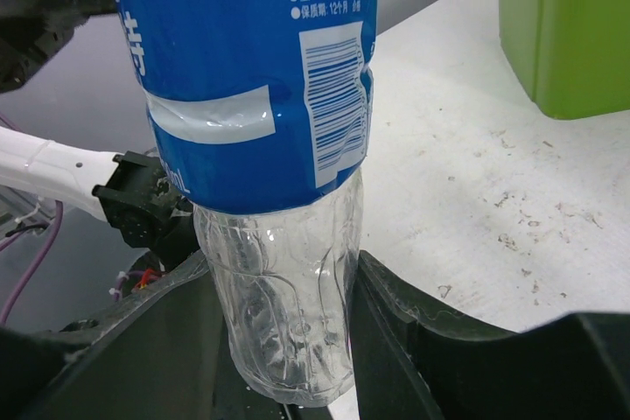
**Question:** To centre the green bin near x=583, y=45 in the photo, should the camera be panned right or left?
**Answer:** right

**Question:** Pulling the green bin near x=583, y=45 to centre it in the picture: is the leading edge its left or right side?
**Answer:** left

